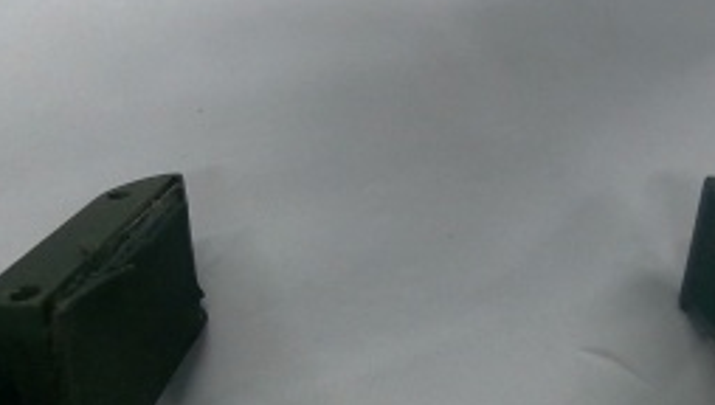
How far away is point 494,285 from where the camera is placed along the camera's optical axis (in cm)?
9.9

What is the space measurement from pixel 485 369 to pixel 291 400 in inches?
1.19

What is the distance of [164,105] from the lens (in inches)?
4.63

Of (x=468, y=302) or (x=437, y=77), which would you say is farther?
(x=437, y=77)

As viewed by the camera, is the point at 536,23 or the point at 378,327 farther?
the point at 536,23

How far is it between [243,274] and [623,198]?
0.067 metres

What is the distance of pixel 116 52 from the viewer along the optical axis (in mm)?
124

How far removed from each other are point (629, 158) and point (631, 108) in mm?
12

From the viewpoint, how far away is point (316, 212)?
0.350 ft

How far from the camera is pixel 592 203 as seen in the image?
0.105 metres

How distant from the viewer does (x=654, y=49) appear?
120 mm

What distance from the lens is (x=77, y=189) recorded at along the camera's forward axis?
111 millimetres

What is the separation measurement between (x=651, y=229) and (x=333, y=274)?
2.19 inches

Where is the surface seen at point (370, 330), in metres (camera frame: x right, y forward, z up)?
(0.002, 0.097, -0.020)

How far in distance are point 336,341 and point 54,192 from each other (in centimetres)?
5.7

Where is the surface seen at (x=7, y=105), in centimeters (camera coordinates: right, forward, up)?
(-6.5, 11.9, 1.8)

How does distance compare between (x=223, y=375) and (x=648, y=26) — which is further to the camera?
(x=648, y=26)

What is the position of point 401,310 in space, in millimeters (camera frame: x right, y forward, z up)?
(7, 98, -18)

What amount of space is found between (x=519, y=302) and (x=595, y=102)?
44 mm

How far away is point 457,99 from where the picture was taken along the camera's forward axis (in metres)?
0.116

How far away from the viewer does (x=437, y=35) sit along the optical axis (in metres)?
0.123
